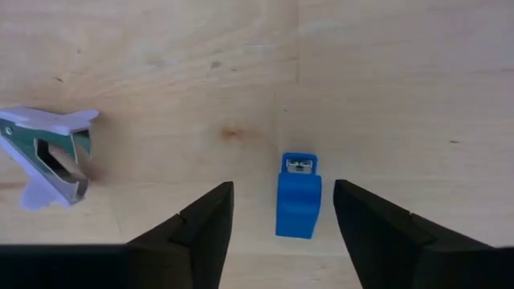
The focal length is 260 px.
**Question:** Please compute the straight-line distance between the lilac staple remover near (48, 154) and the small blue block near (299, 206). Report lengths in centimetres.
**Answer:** 12.3 centimetres

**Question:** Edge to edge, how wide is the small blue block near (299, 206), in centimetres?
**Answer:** 1.7 centimetres

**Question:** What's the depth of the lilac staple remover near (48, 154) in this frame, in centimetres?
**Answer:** 12.6 centimetres

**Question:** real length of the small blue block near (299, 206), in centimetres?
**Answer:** 3.7 centimetres

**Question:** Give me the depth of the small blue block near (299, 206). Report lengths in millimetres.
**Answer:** 104 millimetres

